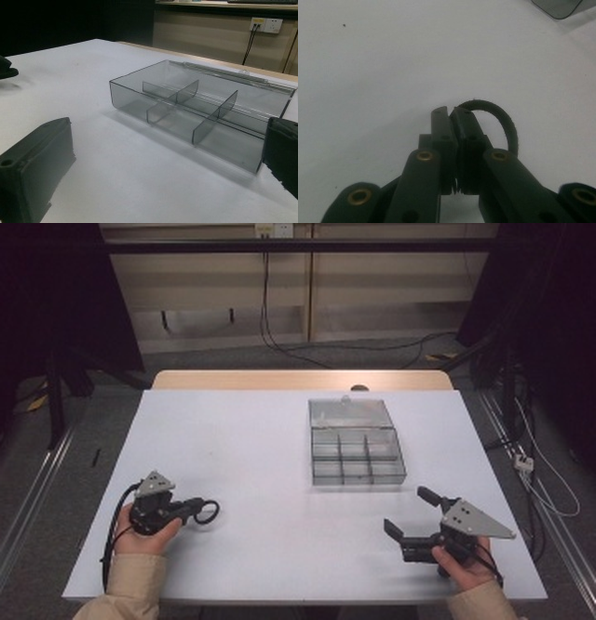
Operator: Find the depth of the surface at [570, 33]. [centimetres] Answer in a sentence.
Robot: The surface at [570, 33] lies at roughly 24.0 centimetres from the camera.
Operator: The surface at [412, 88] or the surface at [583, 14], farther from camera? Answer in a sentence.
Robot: As for the surface at [412, 88] and the surface at [583, 14], the farther away is the surface at [583, 14].
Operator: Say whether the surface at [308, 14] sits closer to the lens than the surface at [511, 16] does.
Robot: Yes
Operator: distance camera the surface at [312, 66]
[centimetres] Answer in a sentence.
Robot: The surface at [312, 66] is at a depth of 14.0 centimetres.
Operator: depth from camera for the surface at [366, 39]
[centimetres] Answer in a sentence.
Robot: The surface at [366, 39] has a depth from the camera of 16.7 centimetres.
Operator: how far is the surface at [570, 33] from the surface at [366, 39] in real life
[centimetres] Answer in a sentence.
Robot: A string stretched from the surface at [366, 39] to the surface at [570, 33] would measure 22.3 centimetres.
